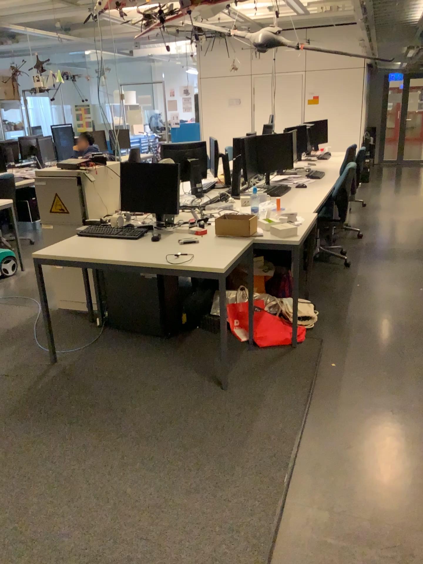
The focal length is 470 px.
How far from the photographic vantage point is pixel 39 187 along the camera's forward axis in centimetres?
344

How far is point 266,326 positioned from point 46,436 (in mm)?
1551

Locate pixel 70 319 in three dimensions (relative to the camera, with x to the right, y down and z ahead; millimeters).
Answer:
(-1071, 334, 3590)

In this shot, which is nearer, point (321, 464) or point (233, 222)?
point (321, 464)

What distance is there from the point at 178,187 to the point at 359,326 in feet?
6.43

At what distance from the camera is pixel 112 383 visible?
8.95 ft

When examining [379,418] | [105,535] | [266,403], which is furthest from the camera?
[266,403]

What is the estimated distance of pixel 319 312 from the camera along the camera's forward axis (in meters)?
3.55

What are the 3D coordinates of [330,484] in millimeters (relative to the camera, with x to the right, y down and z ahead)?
(495, 862, 1938)

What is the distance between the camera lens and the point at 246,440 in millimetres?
2209

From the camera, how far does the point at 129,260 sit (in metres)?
2.59

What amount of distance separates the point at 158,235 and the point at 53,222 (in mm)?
1007

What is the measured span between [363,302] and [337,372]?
113cm

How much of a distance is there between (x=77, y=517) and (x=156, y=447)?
0.47 meters

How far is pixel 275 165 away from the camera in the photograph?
468cm

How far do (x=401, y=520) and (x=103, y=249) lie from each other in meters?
2.01

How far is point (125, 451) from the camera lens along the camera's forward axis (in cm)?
217

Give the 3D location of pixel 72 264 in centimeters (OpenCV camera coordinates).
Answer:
(-79, -7, 269)

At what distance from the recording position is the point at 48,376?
282 cm

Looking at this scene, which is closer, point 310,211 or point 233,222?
point 233,222

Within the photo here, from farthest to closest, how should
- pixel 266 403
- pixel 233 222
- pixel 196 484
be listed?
pixel 233 222 → pixel 266 403 → pixel 196 484

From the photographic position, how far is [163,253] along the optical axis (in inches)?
105

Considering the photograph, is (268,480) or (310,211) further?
(310,211)
